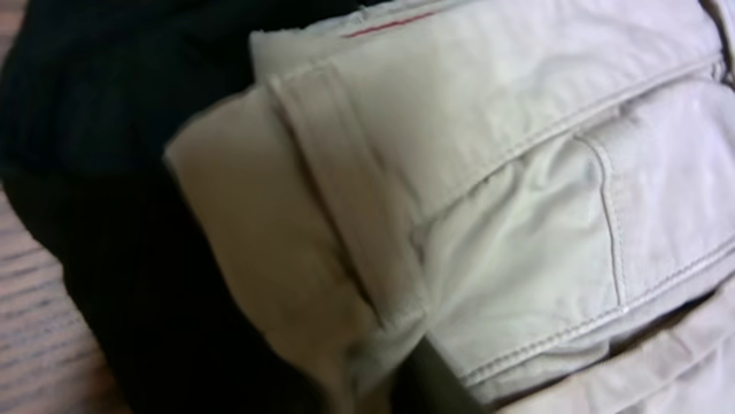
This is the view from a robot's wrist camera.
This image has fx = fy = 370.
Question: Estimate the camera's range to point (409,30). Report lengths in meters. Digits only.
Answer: 0.087

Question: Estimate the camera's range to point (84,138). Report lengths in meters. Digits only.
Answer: 0.083

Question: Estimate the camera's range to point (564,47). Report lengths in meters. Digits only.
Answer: 0.099

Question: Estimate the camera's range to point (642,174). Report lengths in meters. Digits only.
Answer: 0.103

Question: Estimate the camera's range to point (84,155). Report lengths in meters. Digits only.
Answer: 0.083

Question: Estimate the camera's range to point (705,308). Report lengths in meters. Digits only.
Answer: 0.107

